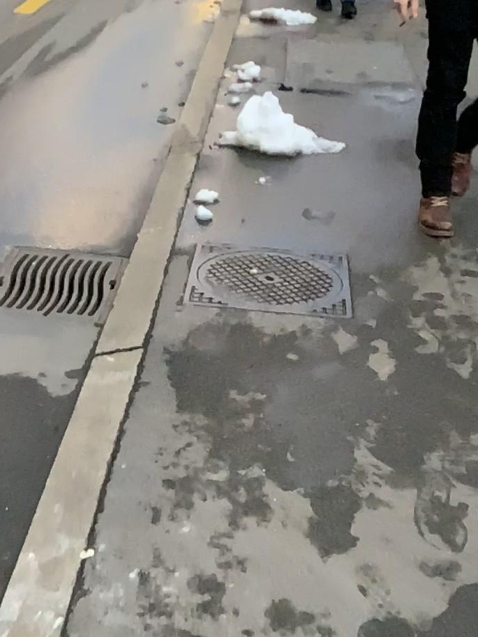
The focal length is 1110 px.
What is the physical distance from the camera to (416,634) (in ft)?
7.04

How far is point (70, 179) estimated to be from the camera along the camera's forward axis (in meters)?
4.62

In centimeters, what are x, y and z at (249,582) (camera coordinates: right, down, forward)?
(2, 51, 224)

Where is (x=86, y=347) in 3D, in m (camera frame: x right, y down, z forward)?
(-0.45, 0.08, 3.26)

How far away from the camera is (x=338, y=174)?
4.61 m

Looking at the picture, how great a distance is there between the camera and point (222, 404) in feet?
9.43

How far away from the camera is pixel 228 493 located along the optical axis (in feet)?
8.24

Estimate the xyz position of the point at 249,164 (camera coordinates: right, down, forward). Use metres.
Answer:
(0.04, -0.65, 4.69)

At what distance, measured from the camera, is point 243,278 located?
11.9ft

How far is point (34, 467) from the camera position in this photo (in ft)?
8.75

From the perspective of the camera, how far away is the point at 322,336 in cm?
327

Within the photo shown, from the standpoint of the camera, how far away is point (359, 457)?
269 cm
